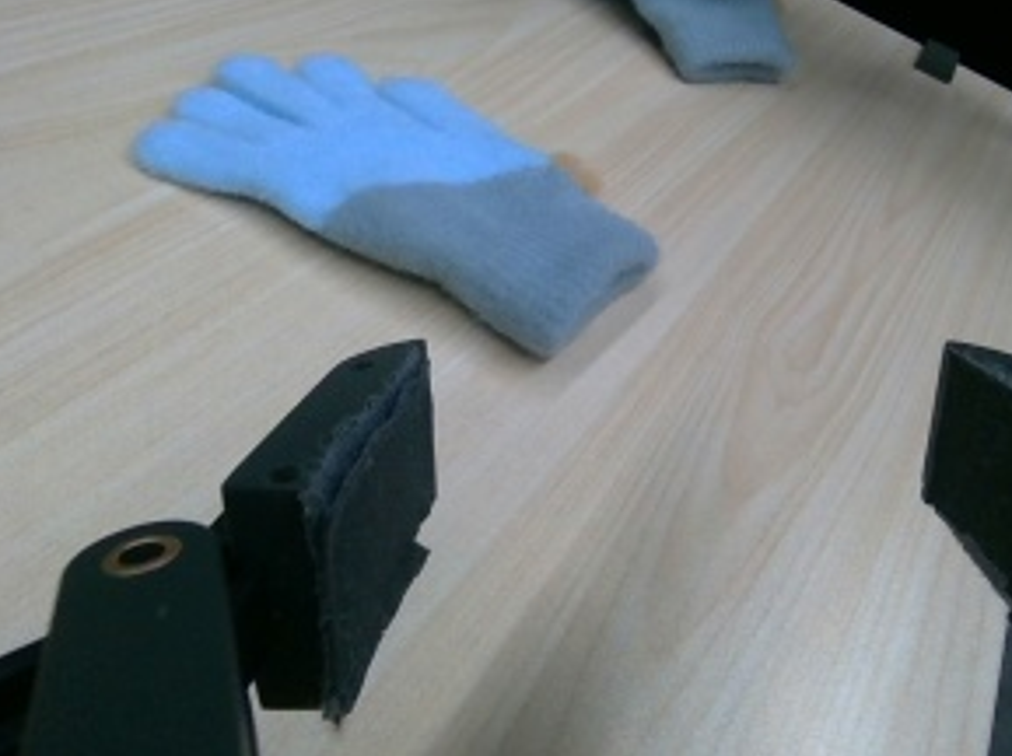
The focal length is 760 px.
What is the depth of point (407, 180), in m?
0.201
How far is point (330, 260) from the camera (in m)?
0.190
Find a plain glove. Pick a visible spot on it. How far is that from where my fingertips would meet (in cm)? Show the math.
Where the fingertips would meet: pixel (681, 393), depth ≈ 11.4 cm
Plain glove: pixel (400, 187), depth ≈ 19.6 cm
Forward = object depth - fingertip depth = 19.6 - 11.4 = 8.2 cm
Right of the fingertips ≈ -6.5 cm
Down from the fingertips ≈ -4.8 cm
Straight-line distance = sqrt(forward^2 + right^2 + down^2) = sqrt(8.2^2 + (-6.5)^2 + (-4.8)^2) = 11.5 cm
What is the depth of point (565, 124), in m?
0.264
